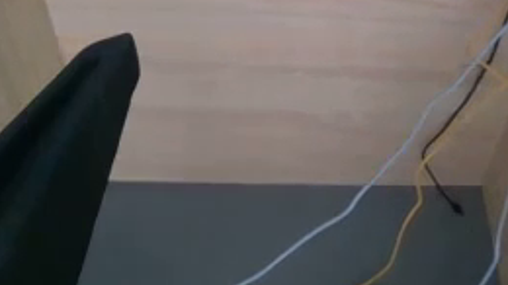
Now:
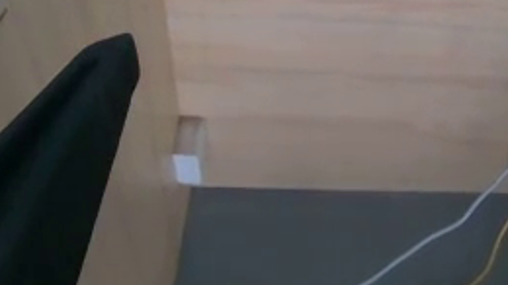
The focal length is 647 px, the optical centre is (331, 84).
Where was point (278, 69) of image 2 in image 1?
[168, 60]
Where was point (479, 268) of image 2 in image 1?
[385, 261]
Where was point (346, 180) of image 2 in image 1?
[259, 173]
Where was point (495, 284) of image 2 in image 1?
[400, 276]
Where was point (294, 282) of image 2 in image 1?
[195, 273]
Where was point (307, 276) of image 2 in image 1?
[210, 267]
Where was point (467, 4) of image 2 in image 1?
out of view
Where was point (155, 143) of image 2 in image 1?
hidden
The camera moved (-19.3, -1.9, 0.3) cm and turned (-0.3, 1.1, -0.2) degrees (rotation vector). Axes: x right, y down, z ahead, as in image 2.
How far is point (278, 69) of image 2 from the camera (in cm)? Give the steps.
In image 1: (168, 60)
Lens distortion: small
Corrected for the turn = (168, 60) rotated by (0.3, -1.1, 0.2) degrees = (155, 56)
Parallax in x = 155 − 278 = -123 px
Pixels from centre = 155 − 331 = -176 px
Depth = (focal length × move right − pixels from centre × move ahead) ÷ parallax = (647 × (-19.3) − (-176) × 0.3) ÷ (-123) = (-12487.1 − (-52.8)) ÷ (-123) = -12434.3 ÷ (-123) = 101.1 cm
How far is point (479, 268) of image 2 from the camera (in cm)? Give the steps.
In image 1: (385, 261)
Lens distortion: small
Corrected for the turn = (385, 261) rotated by (0.3, -1.1, 0.2) degrees = (372, 257)
Parallax in x = 372 − 479 = -107 px
Pixels from centre = 372 − 331 = 41 px
Depth = (focal length × move right − pixels from centre × move ahead) ÷ parallax = (647 × (-19.3) − 41 × 0.3) ÷ (-107) = (-12487.1 − 12.3) ÷ (-107) = -12499.4 ÷ (-107) = 116.8 cm
